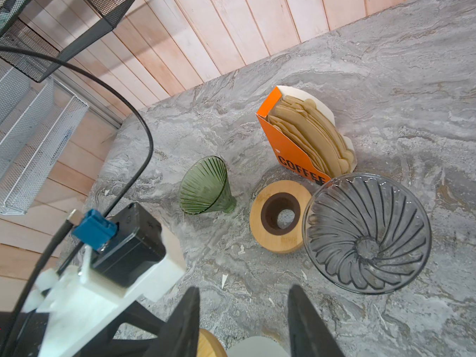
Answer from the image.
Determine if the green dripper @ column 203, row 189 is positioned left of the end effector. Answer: yes
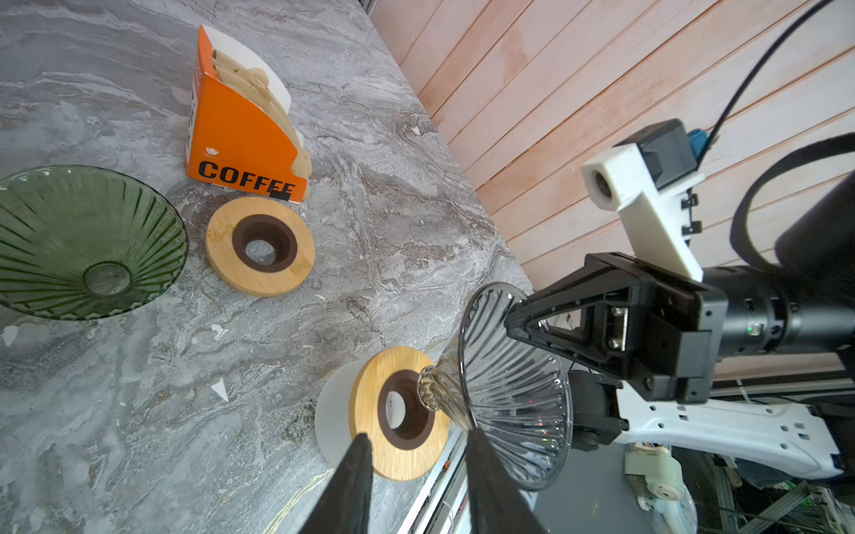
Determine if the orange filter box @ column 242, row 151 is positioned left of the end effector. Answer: yes
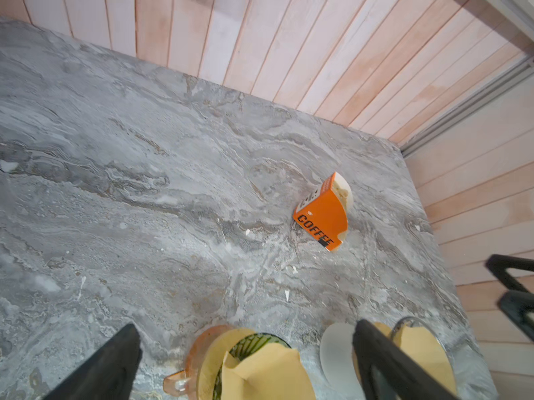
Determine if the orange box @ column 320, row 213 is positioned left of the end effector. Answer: no
